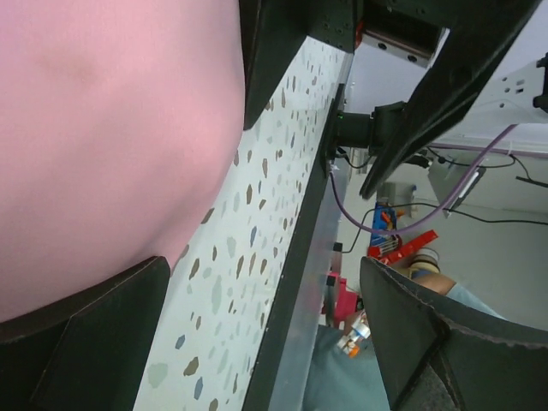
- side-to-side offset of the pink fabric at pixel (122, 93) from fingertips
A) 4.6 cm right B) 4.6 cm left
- B) 4.6 cm left
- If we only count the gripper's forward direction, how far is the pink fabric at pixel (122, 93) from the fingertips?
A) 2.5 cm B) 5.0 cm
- A) 2.5 cm
